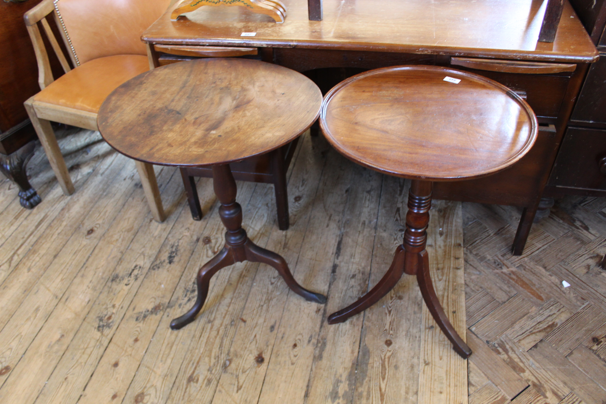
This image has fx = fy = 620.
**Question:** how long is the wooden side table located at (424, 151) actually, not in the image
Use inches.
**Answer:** My estimate is 27.9 inches.

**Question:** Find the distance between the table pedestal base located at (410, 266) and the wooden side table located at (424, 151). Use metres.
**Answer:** Somewhere around 0.457 metres.

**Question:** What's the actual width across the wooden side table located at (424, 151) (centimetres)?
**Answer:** I'd put it at 48.6 centimetres.

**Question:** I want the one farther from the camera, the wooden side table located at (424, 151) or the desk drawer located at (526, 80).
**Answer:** The desk drawer, it's more distant.

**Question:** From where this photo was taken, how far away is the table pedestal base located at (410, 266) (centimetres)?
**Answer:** 178.6 centimetres or so.

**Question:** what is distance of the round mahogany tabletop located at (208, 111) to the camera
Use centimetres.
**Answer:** That's 159.6 centimetres.

